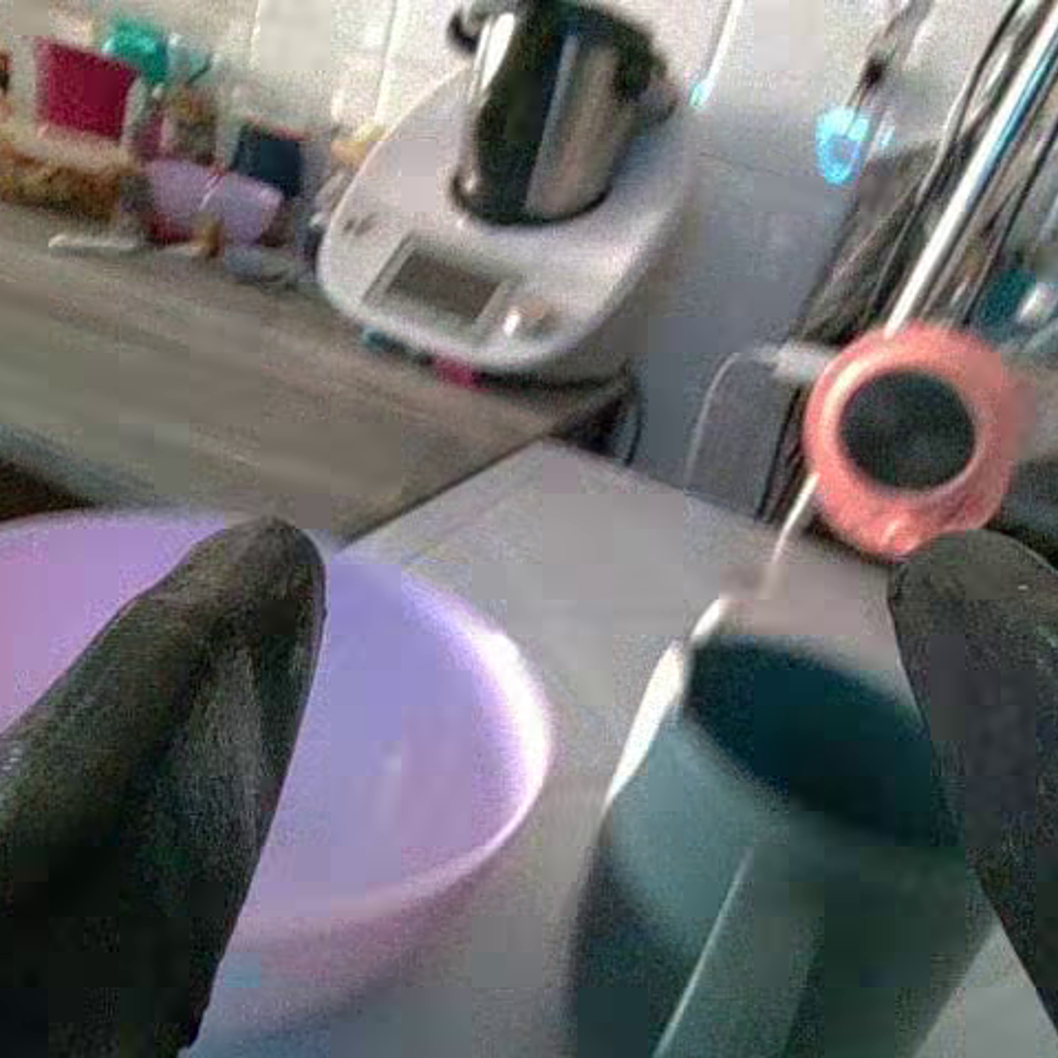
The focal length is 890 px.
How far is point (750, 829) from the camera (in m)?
0.15
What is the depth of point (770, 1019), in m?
0.14
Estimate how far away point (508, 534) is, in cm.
48.3
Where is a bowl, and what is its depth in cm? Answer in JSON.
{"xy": [422, 759], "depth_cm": 23.2}
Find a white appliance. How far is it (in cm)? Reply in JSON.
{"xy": [510, 298], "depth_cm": 75.3}
